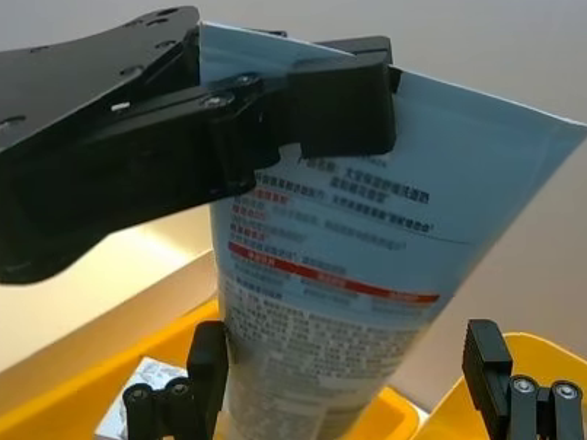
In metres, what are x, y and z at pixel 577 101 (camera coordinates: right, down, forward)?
(0.176, -0.074, 0.348)

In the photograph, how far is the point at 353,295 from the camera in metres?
0.133

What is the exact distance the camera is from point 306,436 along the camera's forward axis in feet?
0.579

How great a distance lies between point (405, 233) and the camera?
0.391 ft

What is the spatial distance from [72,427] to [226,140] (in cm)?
31.9

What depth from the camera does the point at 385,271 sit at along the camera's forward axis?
0.126 metres

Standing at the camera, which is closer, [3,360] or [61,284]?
[3,360]

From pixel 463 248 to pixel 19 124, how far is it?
9.2 centimetres

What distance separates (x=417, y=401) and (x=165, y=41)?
0.436 metres

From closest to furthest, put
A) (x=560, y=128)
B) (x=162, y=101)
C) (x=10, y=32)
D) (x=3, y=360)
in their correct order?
1. (x=560, y=128)
2. (x=162, y=101)
3. (x=3, y=360)
4. (x=10, y=32)

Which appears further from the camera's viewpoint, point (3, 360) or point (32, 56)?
point (3, 360)

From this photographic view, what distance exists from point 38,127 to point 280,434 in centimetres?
11.7

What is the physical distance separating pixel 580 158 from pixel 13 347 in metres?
0.447

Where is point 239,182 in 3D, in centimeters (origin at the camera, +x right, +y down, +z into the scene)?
(-1.1, -0.8, 12.1)

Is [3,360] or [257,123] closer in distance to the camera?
[257,123]

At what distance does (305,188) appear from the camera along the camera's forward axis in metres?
0.120

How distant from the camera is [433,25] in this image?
1.276 feet

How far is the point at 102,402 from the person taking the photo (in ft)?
1.246

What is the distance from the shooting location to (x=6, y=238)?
0.111 metres

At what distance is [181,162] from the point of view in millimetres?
117

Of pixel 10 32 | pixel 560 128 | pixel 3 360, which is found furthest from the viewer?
pixel 10 32

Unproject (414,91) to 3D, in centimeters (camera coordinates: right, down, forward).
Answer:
(2.2, -2.3, 10.2)

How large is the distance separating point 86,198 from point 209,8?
0.428 metres
